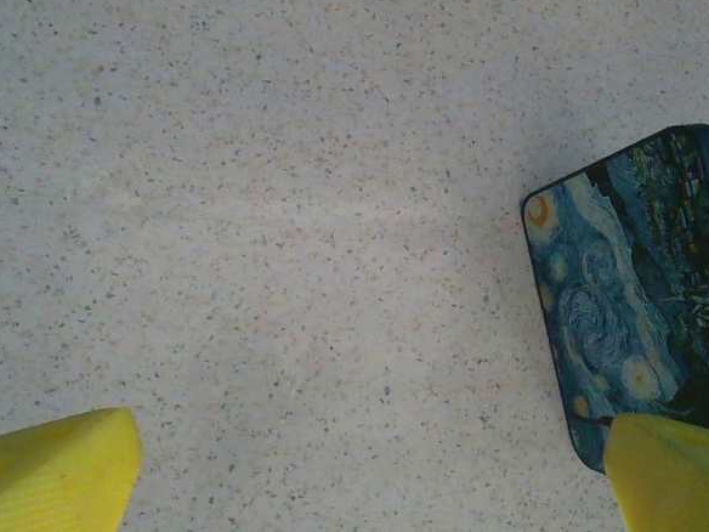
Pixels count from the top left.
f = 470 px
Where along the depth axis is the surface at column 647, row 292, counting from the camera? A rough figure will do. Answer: It's roughly 23 cm from the lens.
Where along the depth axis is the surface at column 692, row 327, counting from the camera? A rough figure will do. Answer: It's roughly 21 cm from the lens.
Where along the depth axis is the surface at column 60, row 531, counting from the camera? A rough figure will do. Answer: It's roughly 7 cm from the lens.
